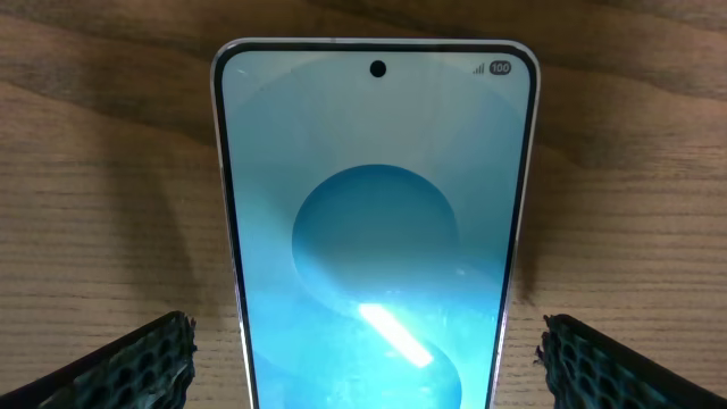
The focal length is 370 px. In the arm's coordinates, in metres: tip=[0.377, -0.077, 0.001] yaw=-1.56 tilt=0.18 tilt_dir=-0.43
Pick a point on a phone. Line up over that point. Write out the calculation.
Phone: at (375, 128)
Going straight down, the gripper lands at: (361, 328)
Error right in the image: about 0.003 m
Error up in the image: about 0.053 m
Image right, in the arm's axes = (cos(yaw), sin(yaw)) = (cos(-1.56), sin(-1.56)) = (0.011, -1.000)
Image up, in the arm's axes = (-sin(yaw), cos(yaw)) = (1.000, 0.011)
Move = error right * image right + error up * image up = 0.003 * (0.011, -1.000) + 0.053 * (1.000, 0.011) = (0.053, -0.002) m
Goal = tip + move = (0.377, -0.077) + (0.053, -0.002) = (0.430, -0.079) m
Distance to move = sqrt(0.053^2 + (-0.002)^2) = 0.053 m
Lined up before moving (within 0.02 m)? 0.053 >= 0.02, so no
